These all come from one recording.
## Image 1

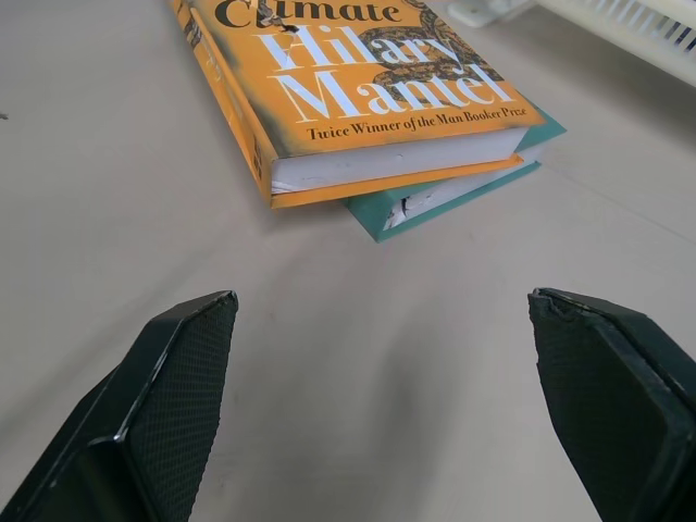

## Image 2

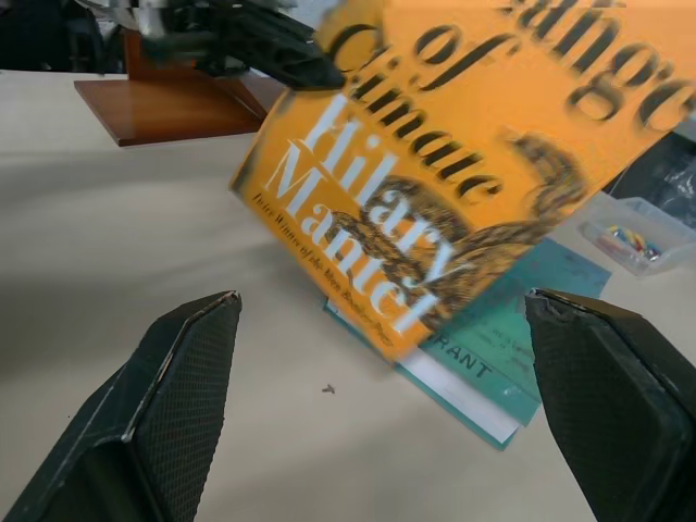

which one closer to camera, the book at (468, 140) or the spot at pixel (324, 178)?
The book at (468, 140)
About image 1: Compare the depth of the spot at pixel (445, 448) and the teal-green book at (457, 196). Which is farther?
The teal-green book at (457, 196)
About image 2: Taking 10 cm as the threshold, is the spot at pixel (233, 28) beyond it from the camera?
Yes
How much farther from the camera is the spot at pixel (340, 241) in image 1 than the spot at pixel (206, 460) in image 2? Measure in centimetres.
15.6 cm
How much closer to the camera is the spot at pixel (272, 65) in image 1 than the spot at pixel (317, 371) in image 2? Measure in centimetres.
7.7 cm
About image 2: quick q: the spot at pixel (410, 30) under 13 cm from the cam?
No
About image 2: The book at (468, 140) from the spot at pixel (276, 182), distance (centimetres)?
13.0 cm
